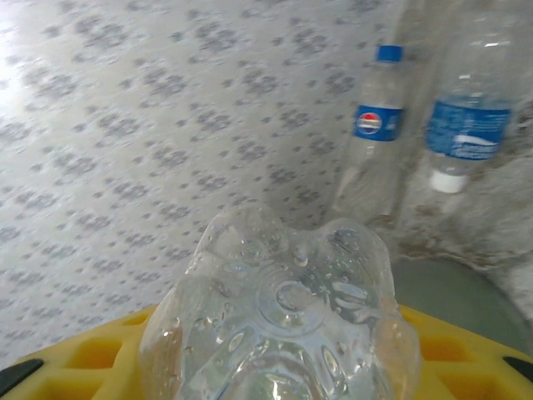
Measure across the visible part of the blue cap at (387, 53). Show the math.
True span ≈ 3.0 cm
Opposite edges: (376, 53), (402, 53)
Span in the image = 402 - 376 = 26 px
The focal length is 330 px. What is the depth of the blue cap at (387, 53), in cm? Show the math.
Depth = focal length · true span / span in the image = 330 · 3.0 / 26 = 38.1 cm
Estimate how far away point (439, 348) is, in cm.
7.0
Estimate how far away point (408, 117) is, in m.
0.42
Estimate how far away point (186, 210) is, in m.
0.58
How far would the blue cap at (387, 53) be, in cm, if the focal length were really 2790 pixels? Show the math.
Depth = focal length · true span / span in the image = 2790 · 3.0 / 26 = 321.9 cm
